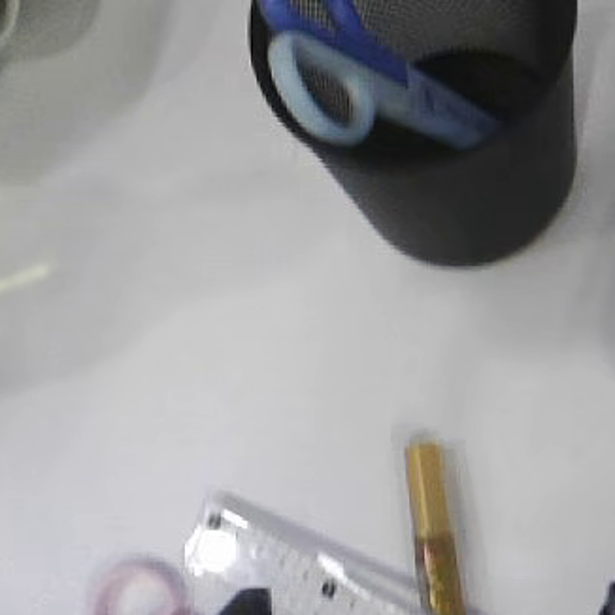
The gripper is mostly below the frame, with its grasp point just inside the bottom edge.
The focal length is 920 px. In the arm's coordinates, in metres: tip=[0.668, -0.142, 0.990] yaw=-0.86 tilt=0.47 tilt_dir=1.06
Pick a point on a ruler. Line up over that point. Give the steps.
Ruler: at (336, 598)
Spot straight below the gripper: (520, 499)
Offset right in the picture: about -0.063 m
Offset up in the picture: about -0.034 m
Picture right, in the arm's axes = (cos(yaw), sin(yaw)) = (cos(-0.86), sin(-0.86)) = (0.652, -0.758)
Picture up, in the arm's axes = (-sin(yaw), cos(yaw)) = (0.758, 0.652)
Move = offset right * picture right + offset up * picture up = -0.063 * (0.652, -0.758) + (-0.034) * (0.758, 0.652) = (-0.067, 0.026) m
Target = tip + move = (0.668, -0.142) + (-0.067, 0.026) = (0.601, -0.116) m
Length of the move = sqrt((-0.067)^2 + 0.026^2) = 0.072 m
Lined up before moving (within 0.02 m)? 0.072 >= 0.02, so no
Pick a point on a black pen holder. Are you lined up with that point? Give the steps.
Black pen holder: at (449, 206)
Spot straight below the gripper: (520, 499)
Offset right in the picture: about -0.014 m
Offset up in the picture: about 0.085 m
Picture right, in the arm's axes = (cos(yaw), sin(yaw)) = (cos(-0.86), sin(-0.86)) = (0.652, -0.758)
Picture up, in the arm's axes = (-sin(yaw), cos(yaw)) = (0.758, 0.652)
Move = offset right * picture right + offset up * picture up = -0.014 * (0.652, -0.758) + 0.085 * (0.758, 0.652) = (0.055, 0.066) m
Target = tip + move = (0.668, -0.142) + (0.055, 0.066) = (0.723, -0.076) m
Length of the move = sqrt(0.055^2 + 0.066^2) = 0.086 m
Lined up (within 0.02 m)? 0.086 >= 0.02, so no
